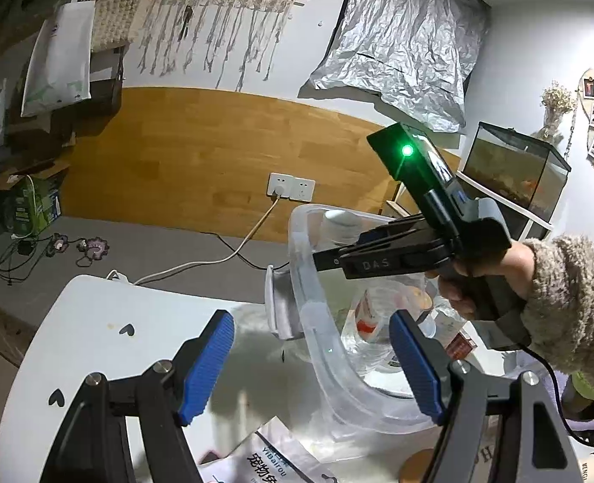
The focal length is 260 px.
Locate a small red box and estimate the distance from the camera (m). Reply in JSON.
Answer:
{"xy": [460, 344], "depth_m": 0.371}

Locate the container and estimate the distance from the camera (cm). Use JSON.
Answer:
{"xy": [312, 308], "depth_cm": 16.2}

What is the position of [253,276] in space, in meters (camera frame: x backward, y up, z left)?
(-0.824, -0.111, 0.141)

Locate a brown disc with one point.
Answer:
[418, 478]

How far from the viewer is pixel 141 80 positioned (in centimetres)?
67.8

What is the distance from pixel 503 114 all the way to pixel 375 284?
3.334 feet

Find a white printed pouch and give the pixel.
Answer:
(278, 473)

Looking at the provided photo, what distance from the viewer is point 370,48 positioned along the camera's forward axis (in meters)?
0.753

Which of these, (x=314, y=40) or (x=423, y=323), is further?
(x=314, y=40)

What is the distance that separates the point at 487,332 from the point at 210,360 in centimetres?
21.4

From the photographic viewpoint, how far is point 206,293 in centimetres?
70.8

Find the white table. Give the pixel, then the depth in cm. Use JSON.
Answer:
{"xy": [121, 337], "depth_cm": 29.9}

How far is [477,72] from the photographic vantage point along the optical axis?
0.794 m

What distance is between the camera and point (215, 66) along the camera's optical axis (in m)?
0.712

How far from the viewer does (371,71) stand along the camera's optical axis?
0.799m

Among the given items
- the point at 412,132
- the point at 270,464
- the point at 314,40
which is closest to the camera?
the point at 412,132

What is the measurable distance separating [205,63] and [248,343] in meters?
0.866

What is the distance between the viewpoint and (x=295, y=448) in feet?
0.683

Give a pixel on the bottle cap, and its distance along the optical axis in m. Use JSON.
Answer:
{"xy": [340, 222], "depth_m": 0.311}

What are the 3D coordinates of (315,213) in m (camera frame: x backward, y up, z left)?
(-0.302, 0.033, -0.022)

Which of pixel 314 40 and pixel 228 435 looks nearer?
pixel 228 435

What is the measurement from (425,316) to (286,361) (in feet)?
0.676

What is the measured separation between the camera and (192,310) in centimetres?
38.9
